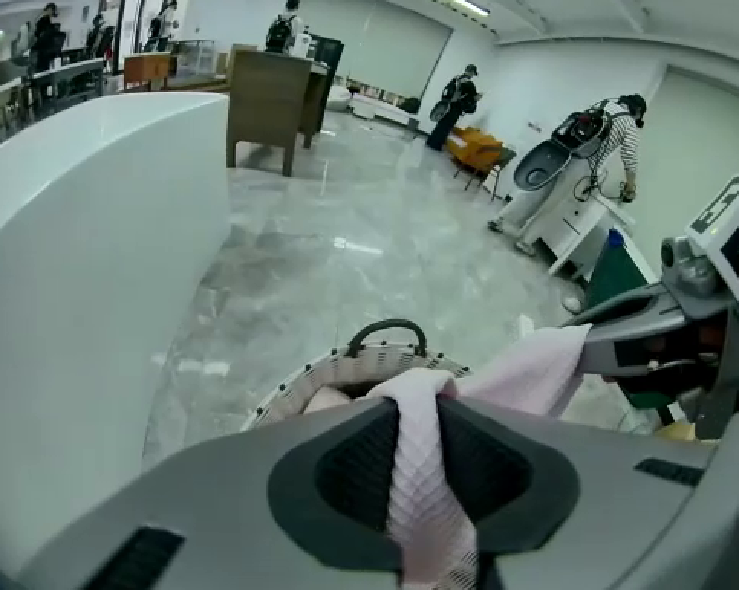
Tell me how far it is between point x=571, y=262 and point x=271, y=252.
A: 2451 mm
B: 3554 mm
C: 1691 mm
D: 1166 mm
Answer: A: 2451 mm
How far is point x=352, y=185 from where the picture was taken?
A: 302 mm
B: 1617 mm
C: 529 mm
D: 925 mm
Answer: B: 1617 mm
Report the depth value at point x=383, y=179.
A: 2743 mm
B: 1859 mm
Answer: B: 1859 mm
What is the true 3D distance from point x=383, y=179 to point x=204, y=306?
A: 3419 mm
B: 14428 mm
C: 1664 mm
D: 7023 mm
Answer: C: 1664 mm
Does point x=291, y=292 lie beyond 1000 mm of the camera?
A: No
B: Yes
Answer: A: No
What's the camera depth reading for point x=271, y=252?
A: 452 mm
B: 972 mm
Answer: B: 972 mm
